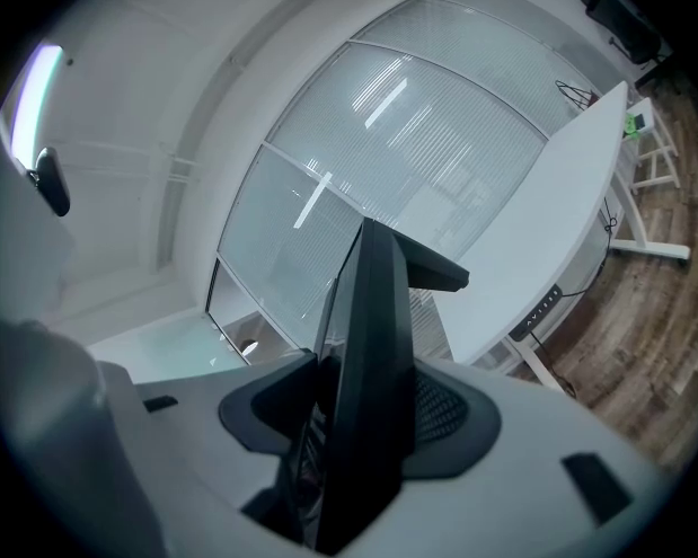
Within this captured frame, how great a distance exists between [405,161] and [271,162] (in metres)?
0.886

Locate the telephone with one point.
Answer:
(372,351)

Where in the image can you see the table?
(553, 203)

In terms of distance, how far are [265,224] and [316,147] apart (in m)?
0.613

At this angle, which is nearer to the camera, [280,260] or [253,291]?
[280,260]

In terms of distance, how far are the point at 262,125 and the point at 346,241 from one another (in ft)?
3.659

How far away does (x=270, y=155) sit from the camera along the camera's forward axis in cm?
97.1

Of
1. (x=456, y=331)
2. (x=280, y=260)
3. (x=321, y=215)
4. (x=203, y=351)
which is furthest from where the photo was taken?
(x=203, y=351)

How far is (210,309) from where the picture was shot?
1761 mm

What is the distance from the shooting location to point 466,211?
0.688 meters

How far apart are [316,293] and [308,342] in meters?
0.389

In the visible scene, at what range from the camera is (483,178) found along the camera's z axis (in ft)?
2.017

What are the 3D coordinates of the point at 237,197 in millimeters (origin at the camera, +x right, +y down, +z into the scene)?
(-885, -637, 1133)

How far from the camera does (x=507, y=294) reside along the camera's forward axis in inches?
12.20

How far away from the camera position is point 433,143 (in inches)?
25.68

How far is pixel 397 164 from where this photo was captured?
742mm

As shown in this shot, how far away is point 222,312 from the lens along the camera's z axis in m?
1.682

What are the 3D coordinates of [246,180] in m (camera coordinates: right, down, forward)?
(-0.785, -0.743, 1.077)

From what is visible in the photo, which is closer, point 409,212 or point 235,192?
point 409,212
